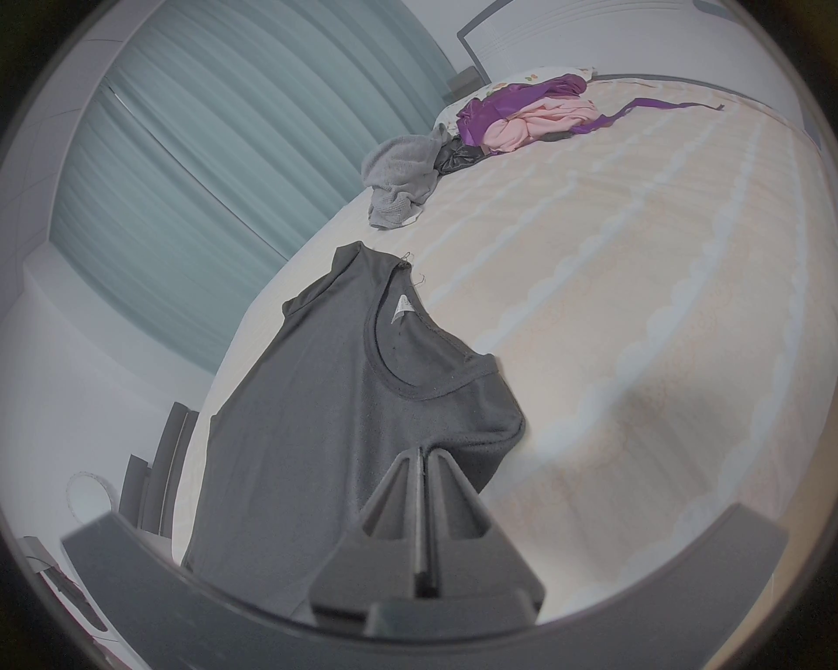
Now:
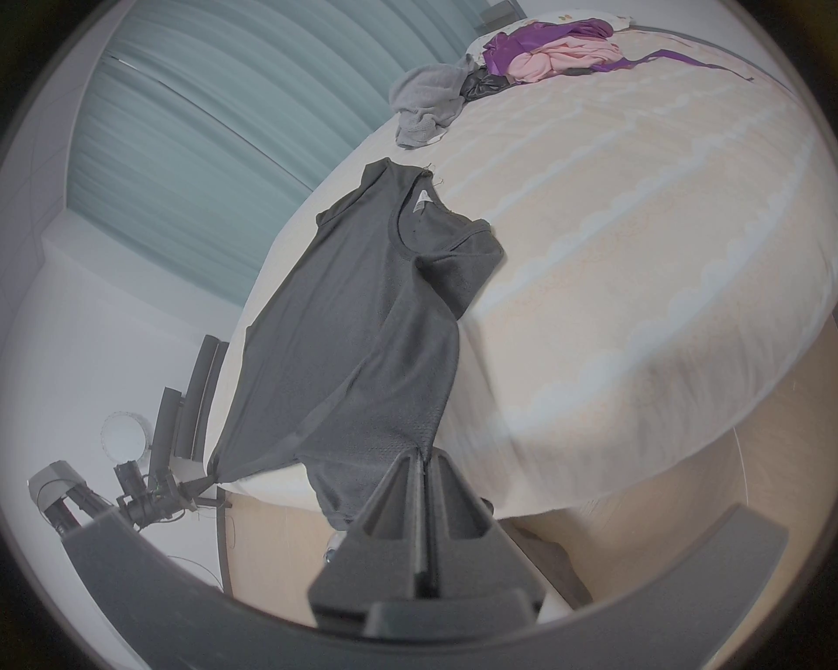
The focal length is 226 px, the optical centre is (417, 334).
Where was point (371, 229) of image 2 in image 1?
[342, 334]
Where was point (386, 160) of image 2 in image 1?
[359, 244]
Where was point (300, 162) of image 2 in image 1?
[276, 230]
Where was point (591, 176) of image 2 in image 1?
[612, 284]
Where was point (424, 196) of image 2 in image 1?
[405, 304]
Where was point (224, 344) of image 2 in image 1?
[193, 416]
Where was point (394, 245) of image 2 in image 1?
[371, 368]
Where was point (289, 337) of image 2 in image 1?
[254, 453]
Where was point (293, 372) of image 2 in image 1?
[261, 504]
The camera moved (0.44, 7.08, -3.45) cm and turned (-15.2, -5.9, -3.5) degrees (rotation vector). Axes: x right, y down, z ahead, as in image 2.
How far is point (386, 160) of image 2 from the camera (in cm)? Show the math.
Same point in image 1: (359, 244)
Lens distortion: too large to triangulate
Depth by eye ≈ 35.0 cm
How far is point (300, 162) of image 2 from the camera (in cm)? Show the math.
Same point in image 1: (276, 230)
Lens distortion: too large to triangulate
Depth by eye ≈ 119.6 cm
